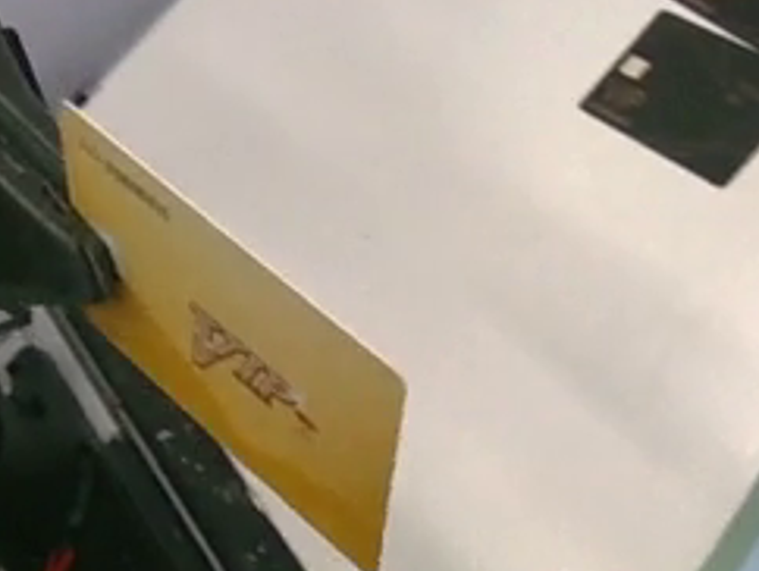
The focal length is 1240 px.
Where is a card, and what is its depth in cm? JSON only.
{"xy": [691, 92], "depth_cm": 48.5}
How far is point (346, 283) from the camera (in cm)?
54.2
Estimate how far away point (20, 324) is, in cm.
63.2
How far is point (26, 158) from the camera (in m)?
0.231
